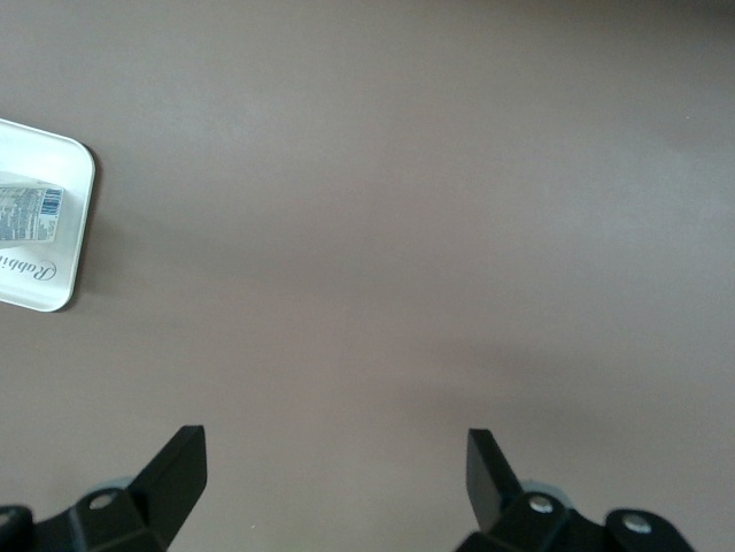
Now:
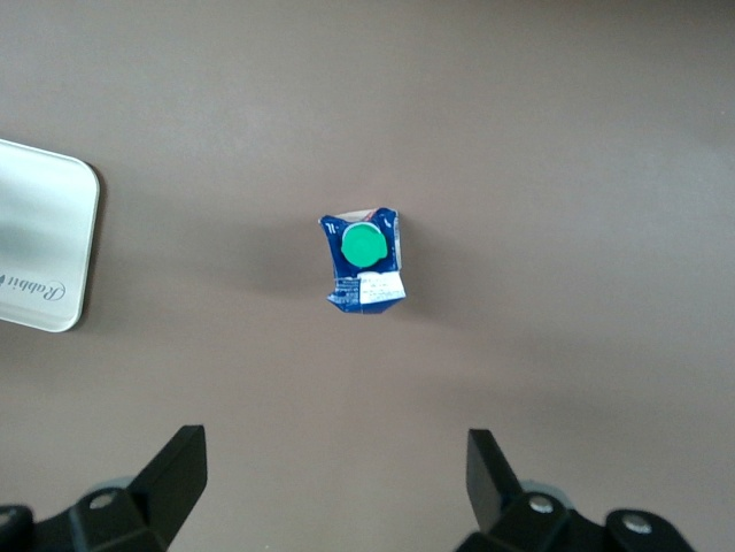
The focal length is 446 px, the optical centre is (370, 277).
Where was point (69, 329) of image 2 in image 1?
[59, 309]
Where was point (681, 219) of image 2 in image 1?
[650, 214]
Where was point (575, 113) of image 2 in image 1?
[556, 112]
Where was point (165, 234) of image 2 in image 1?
[160, 216]
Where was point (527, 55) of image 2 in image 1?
[512, 57]
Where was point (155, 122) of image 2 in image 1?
[154, 106]
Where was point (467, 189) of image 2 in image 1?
[454, 180]
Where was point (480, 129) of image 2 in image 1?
[467, 124]
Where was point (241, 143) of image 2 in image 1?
[238, 129]
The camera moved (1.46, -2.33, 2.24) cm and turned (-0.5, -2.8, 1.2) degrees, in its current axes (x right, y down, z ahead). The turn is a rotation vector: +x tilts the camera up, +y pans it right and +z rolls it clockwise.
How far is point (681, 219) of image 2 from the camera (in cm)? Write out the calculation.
Match in image 1: (650, 214)
Lens distortion: small
Corrected for the turn = (650, 214) rotated by (0.5, 2.8, -1.2) degrees = (680, 202)
Shift in y = 202 - 219 = -17 px
Pixels from centre = 202 - 277 = -75 px
Depth = (focal length · move down - pixels from centre · move ahead) / shift = (446 · (-2.33) - (-75) · 2.24) / (-17) = (-1039.18 - (-168)) / (-17) = -871.18 / (-17) = 51.2 cm
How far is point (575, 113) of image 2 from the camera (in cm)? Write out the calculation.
Match in image 1: (556, 112)
Lens distortion: small
Corrected for the turn = (556, 112) rotated by (0.5, 2.8, -1.2) degrees = (579, 100)
Shift in y = 100 - 113 = -13 px
Pixels from centre = 100 - 277 = -177 px
Depth = (focal length · move down - pixels from centre · move ahead) / shift = (446 · (-2.33) - (-177) · 2.24) / (-13) = (-1039.18 - (-396.48)) / (-13) = -642.7 / (-13) = 49.4 cm
